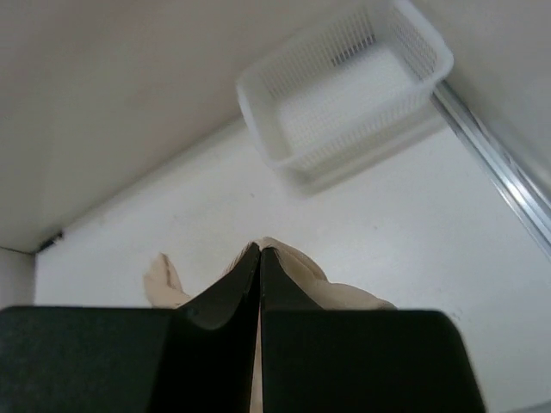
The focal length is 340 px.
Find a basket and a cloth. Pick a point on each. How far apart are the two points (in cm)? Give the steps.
Basket: pixel (318, 99), depth: about 72.1 cm
Cloth: pixel (165, 292), depth: about 72.6 cm
Offset across the image: about 53.1 cm
Depth offset = 72.6 - 72.1 = 0.5 cm
Distance = sqrt(offset across the image^2 + depth offset^2) = sqrt(53.1^2 + 0.5^2) = 53.1 cm
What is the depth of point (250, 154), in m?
0.76
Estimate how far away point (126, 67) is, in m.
0.62
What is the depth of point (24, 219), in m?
0.89
